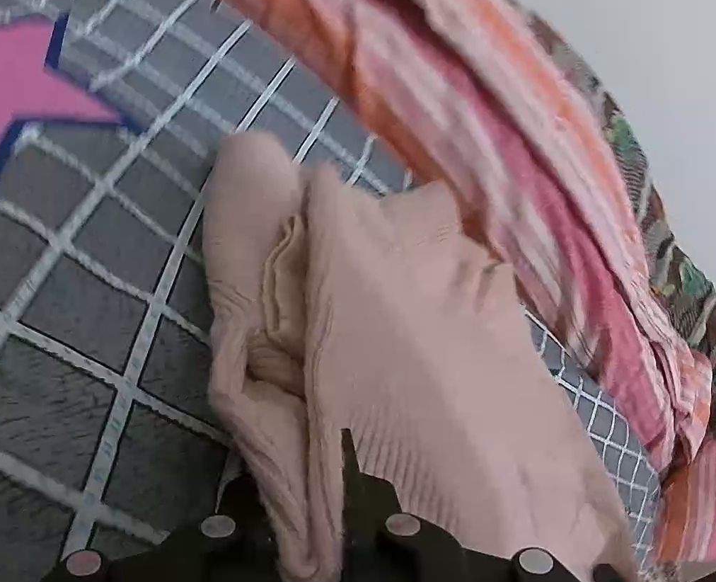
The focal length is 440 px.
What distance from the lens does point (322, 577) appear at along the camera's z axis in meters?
0.08

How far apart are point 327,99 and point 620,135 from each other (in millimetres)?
425

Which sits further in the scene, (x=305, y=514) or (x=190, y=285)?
(x=190, y=285)

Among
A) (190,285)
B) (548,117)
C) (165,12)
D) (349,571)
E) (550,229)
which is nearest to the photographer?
(349,571)

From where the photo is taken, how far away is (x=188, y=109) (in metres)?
0.23

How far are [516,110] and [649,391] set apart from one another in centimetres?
41.0

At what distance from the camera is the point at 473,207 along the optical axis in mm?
377

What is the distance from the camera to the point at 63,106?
0.499ft

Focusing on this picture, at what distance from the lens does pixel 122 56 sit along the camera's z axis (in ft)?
0.68

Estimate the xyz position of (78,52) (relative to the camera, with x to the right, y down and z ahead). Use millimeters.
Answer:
(-148, -139, 179)

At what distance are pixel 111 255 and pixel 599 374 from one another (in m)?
0.51

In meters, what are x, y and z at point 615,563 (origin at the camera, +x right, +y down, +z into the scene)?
(0.192, 0.184, 0.224)

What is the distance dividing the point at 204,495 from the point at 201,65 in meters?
0.24

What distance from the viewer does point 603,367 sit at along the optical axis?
451mm

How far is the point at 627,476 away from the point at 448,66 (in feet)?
1.67

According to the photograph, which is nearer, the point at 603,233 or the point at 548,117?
the point at 548,117

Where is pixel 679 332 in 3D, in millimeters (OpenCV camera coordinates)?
(540, 53, 579)

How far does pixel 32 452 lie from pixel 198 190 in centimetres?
14.8

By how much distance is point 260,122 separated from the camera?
0.26 meters

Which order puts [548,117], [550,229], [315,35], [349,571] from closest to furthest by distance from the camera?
[349,571], [315,35], [548,117], [550,229]

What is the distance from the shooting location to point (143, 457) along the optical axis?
103 mm

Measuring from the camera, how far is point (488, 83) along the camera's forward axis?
1.059 feet

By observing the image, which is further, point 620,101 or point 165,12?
point 620,101
